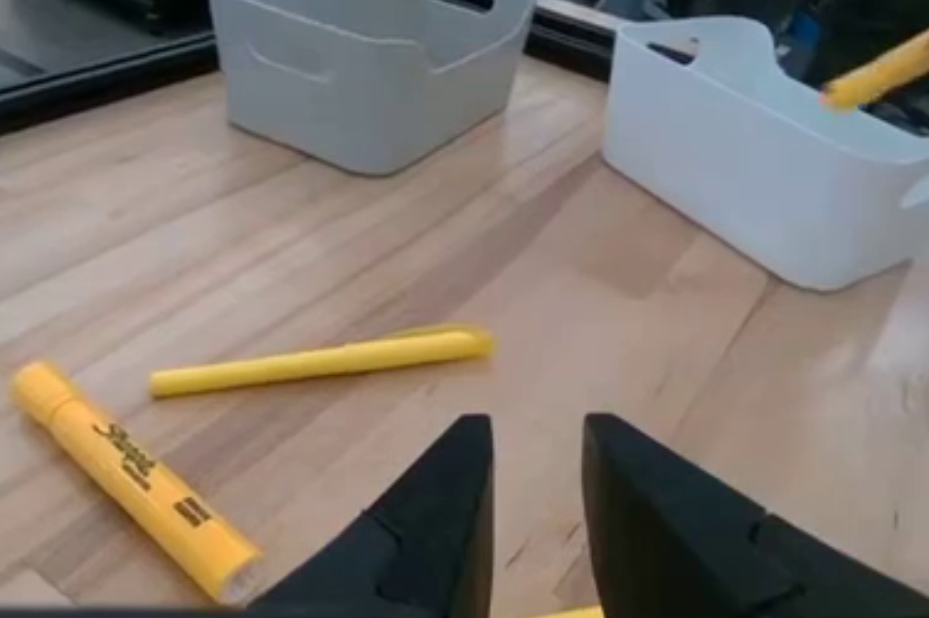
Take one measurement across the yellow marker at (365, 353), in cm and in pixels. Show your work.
Actual size ≈ 13.4 cm
Edge pixels: (152, 381), (489, 337)
Size in pixels = √((489 - 152)² + (381 - 337)²) = 340 px
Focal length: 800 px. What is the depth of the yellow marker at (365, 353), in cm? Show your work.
Distance = focal length · actual size / size in pixels = 800 · 13.4 / 340 = 31.5 cm
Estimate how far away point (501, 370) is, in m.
0.339
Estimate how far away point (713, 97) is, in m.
0.428
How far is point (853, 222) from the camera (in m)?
0.397
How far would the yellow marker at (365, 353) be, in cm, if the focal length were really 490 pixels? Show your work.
Distance = focal length · actual size / size in pixels = 490 · 13.4 / 340 = 19.3 cm
